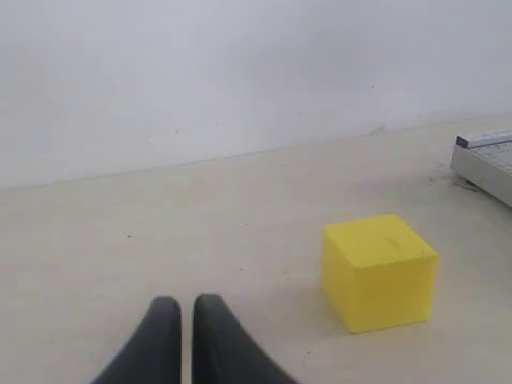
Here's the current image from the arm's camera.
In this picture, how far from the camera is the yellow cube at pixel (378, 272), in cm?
36.5 centimeters.
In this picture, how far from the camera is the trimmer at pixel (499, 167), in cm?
51.7 centimeters.
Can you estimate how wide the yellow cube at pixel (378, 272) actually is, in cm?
8.9 centimeters.
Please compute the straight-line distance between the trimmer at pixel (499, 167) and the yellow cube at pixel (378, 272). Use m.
0.248 meters.
